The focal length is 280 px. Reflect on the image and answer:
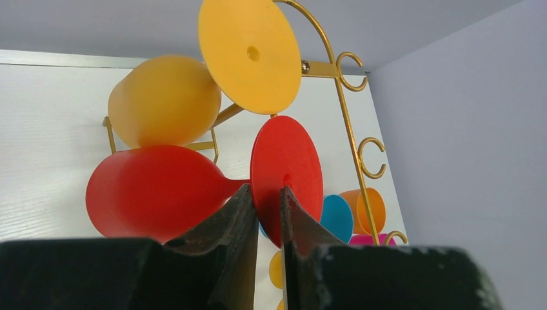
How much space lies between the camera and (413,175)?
0.836 m

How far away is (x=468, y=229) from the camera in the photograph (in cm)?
74.7

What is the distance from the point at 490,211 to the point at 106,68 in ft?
2.923

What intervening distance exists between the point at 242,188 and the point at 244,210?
3.1 cm

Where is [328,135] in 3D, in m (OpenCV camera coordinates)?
(0.127, -0.057, 0.700)

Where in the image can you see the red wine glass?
[155, 190]

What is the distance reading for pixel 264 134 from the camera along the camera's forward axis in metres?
0.142

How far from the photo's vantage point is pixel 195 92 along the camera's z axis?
205 millimetres

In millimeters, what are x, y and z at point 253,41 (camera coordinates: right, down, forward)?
(-13, -67, 160)

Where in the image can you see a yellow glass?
(248, 51)

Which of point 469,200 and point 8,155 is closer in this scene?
point 8,155

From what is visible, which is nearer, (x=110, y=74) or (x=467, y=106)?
(x=110, y=74)

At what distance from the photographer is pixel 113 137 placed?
1.343ft

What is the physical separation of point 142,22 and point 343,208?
0.415m

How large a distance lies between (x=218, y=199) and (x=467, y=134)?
748 mm

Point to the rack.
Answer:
[351,128]

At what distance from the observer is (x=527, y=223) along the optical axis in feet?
2.134

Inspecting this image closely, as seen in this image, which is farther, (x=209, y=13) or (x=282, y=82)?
(x=282, y=82)

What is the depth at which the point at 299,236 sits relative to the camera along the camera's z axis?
3.20 inches

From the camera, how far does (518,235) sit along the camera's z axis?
0.667m
